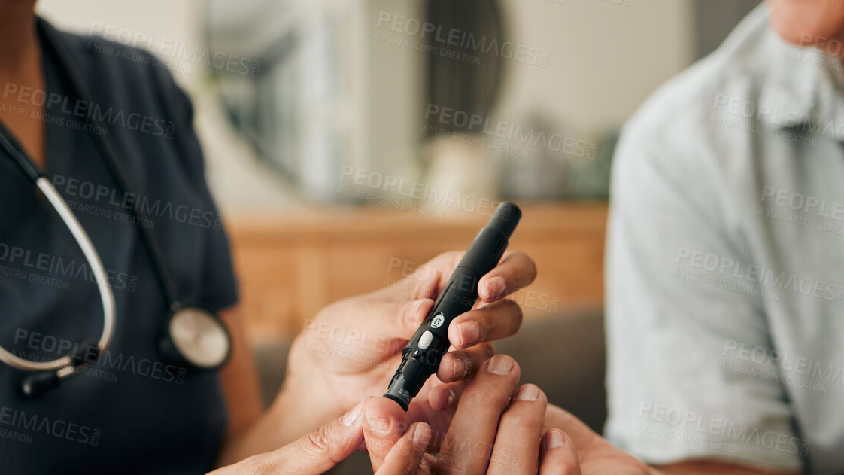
Prompt: Before I go further, how long is the black lancet pen located at x=450, y=306?
Response: Probably 4.2 inches.

Prompt: What's the distance between the stethoscope located at x=43, y=376 and the black lancet pen located at x=450, y=306?
Response: roughly 8.2 inches

Prompt: The stethoscope located at x=43, y=376 is how far from the camera?
Response: The camera is 22.9 inches from the stethoscope located at x=43, y=376.

Prompt: distance from camera to the black lancet pen located at x=450, y=306?
Response: I'd say 21.4 inches.

